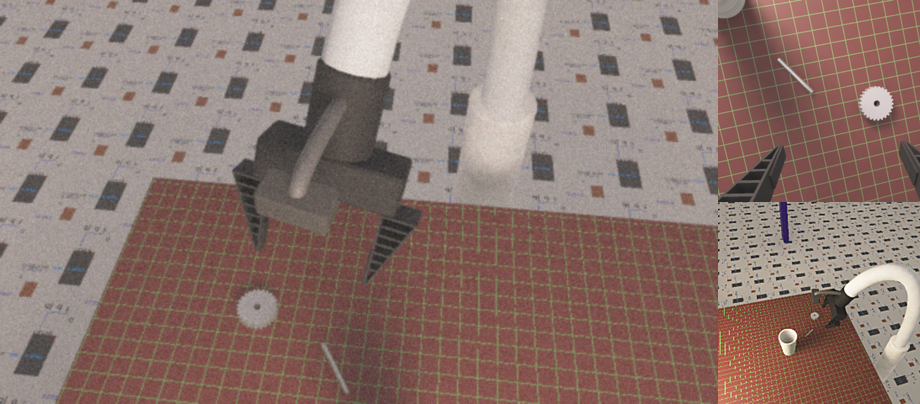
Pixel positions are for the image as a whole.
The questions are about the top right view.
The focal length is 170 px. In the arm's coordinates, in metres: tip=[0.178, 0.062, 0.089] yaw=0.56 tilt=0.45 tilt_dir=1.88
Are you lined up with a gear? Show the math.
Gear: at (881, 105)
Going straight down, the gripper lands at: (835, 134)
Error right in the image ≈ 0.059 m
Error up in the image ≈ 0.035 m
Image right, in the arm's axes = (cos(yaw), sin(yaw)) = (cos(0.56), sin(0.56)) = (0.847, 0.531)
Image up, in the arm's axes = (-sin(yaw), cos(yaw)) = (-0.531, 0.847)
Move = error right × image right + error up × image up = 0.059 × (0.847, 0.531) + 0.035 × (-0.531, 0.847) = (0.031, 0.061) m
Target = tip + move = (0.178, 0.062) + (0.031, 0.061) = (0.209, 0.123) m
Distance to move = √(0.031² + 0.061²) = 0.068 m
Lined up (within 0.02 m)? 0.068 ≥ 0.02, so no
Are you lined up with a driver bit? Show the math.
Driver bit: at (795, 75)
Going straight down, the gripper lands at: (835, 134)
Error right in the image ≈ -0.045 m
Error up in the image ≈ 0.077 m
Image right, in the arm's axes = (cos(yaw), sin(yaw)) = (cos(0.56), sin(0.56)) = (0.847, 0.531)
Image up, in the arm's axes = (-sin(yaw), cos(yaw)) = (-0.531, 0.847)
Move = error right × image right + error up × image up = -0.045 × (0.847, 0.531) + 0.077 × (-0.531, 0.847) = (-0.079, 0.041) m
Target = tip + move = (0.178, 0.062) + (-0.079, 0.041) = (0.099, 0.103) m
Distance to move = √((-0.079)² + 0.041²) = 0.089 m
Lined up (within 0.02 m)? 0.089 ≥ 0.02, so no
